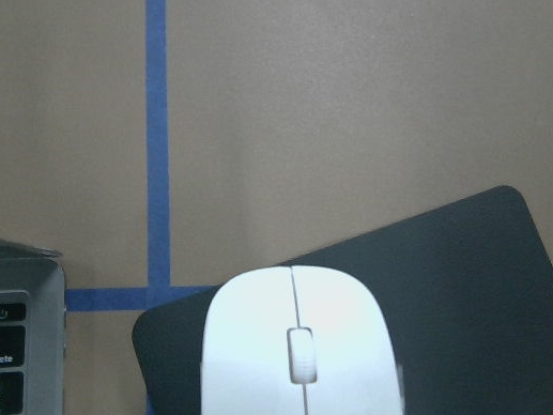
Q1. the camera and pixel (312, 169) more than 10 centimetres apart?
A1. yes

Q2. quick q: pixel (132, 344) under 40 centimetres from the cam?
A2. yes

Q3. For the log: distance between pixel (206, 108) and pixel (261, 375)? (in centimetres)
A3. about 15.1 centimetres

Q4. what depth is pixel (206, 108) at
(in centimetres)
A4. about 24.5 centimetres

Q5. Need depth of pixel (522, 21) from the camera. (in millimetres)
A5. about 286 millimetres

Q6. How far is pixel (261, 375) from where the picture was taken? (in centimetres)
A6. about 13.0 centimetres

